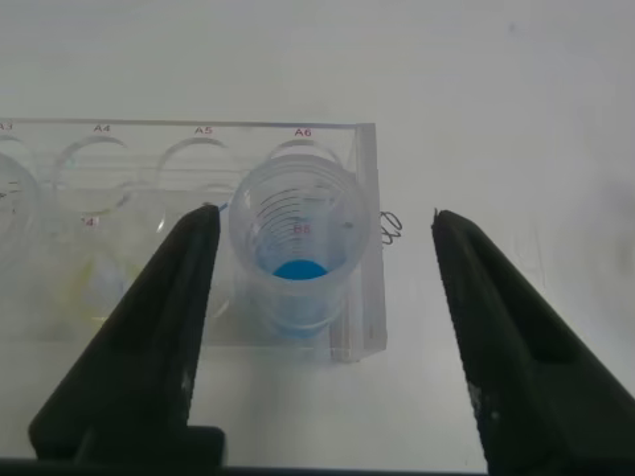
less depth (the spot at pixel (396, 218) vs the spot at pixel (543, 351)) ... The spot at pixel (543, 351)
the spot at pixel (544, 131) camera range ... 25.2 centimetres
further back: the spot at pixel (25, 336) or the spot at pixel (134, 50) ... The spot at pixel (134, 50)
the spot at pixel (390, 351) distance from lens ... 20.4 centimetres
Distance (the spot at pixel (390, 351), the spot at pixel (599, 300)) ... 10.9 centimetres
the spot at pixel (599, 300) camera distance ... 22.1 centimetres
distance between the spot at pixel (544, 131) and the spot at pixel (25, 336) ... 29.2 centimetres
